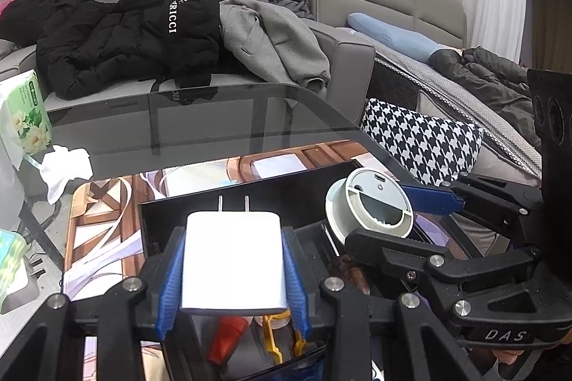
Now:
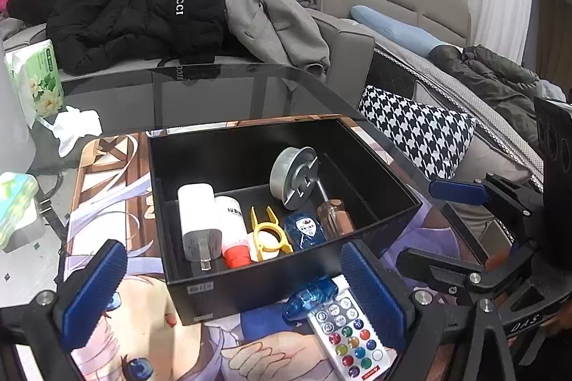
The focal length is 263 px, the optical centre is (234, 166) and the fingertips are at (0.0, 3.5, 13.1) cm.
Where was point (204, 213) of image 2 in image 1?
[206, 290]
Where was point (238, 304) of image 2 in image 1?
[250, 376]
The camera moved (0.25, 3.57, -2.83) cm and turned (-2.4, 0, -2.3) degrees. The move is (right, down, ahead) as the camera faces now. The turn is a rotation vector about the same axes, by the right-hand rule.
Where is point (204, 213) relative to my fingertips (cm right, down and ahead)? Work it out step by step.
In image 1: (206, 290)
Lens distortion: too large to triangulate
Estimated depth ≈ 17.6 cm
Right of the camera = (x - centre x) · depth / focal length = (204 - 234) · 17.6 / 263 = -2.0 cm
Down from the camera = (y - centre y) · depth / focal length = (213 - 166) · 17.6 / 263 = 3.1 cm
From the fingertips = (right, down, depth) - fingertips = (-2.0, 3.1, 17.6) - (0.0, 3.5, 13.1) = (-2.0, -0.4, 4.5) cm
Between the fingers? no
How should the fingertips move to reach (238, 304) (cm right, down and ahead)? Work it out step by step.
In image 1: (250, 376)
Lens distortion: too large to triangulate
Estimated depth ≈ 14.7 cm
Right of the camera ≈ 0.2 cm
Down from the camera ≈ 8.6 cm
From the fingertips = (right, down, depth) - fingertips = (0.2, 8.6, 14.7) - (0.0, 3.5, 13.1) = (0.2, 5.1, 1.6) cm
Between the fingers? no
